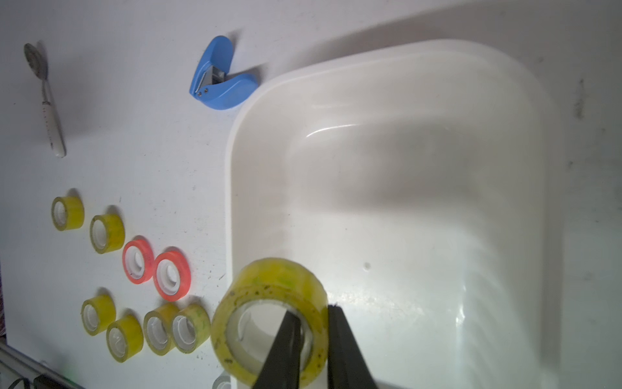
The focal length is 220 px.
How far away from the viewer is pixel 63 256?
35.5 cm

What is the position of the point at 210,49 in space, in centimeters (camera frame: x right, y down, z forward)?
(-9.0, -11.9, 19.5)

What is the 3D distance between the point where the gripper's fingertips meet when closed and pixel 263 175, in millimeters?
102

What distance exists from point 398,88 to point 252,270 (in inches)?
5.04

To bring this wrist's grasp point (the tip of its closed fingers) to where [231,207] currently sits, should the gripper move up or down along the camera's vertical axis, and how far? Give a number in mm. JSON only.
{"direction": "up", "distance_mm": 41}

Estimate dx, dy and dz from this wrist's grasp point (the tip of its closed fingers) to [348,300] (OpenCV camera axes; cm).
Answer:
(3.1, 3.3, 8.6)

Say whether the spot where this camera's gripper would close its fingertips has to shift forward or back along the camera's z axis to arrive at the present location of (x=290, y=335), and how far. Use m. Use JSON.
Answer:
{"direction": "back", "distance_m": 0.021}

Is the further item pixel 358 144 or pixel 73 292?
pixel 73 292

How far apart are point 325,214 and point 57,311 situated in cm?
51.2

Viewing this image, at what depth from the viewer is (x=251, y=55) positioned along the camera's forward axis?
208 millimetres

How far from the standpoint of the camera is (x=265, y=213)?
0.559 ft

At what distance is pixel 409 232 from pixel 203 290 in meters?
0.225

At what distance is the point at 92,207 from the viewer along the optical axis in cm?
31.8

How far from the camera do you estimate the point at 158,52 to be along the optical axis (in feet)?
0.834

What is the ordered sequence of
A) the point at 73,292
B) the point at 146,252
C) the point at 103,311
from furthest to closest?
the point at 73,292
the point at 103,311
the point at 146,252

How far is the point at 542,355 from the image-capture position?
0.360ft

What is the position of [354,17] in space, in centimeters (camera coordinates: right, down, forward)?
(3.5, -12.9, 17.2)

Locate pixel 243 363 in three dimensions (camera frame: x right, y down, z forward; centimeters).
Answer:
(-2.8, 6.7, 9.1)

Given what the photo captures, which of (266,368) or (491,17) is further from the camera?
(491,17)

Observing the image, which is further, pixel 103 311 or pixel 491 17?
pixel 103 311

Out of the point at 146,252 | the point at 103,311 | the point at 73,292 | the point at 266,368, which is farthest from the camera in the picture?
the point at 73,292

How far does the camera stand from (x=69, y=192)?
0.340m

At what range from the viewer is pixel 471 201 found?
0.482 ft

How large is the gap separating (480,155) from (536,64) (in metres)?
0.059

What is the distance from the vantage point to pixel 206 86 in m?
0.200

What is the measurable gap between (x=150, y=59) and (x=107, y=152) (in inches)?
5.37

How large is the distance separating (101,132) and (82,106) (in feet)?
0.189
